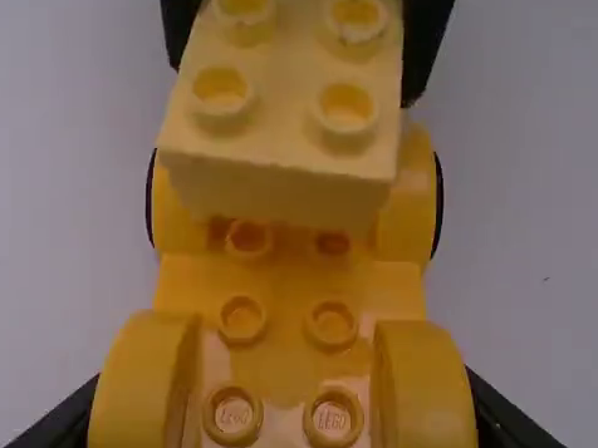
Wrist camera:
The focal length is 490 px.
distance from camera to the spot at [210, 3]:
8 cm
3D dist the spot at [527, 289] to the spot at [326, 426]:
6 cm
farther from camera (the spot at [583, 428] vs the spot at [305, 63]):
the spot at [583, 428]
farther from viewpoint the spot at [552, 227] vs the spot at [211, 4]:
the spot at [552, 227]
lens-to-spot at [527, 289] distance:
12 cm
the spot at [326, 426] observed depth:
8 cm
dist the spot at [583, 428] to the spot at [552, 227]:
5 cm
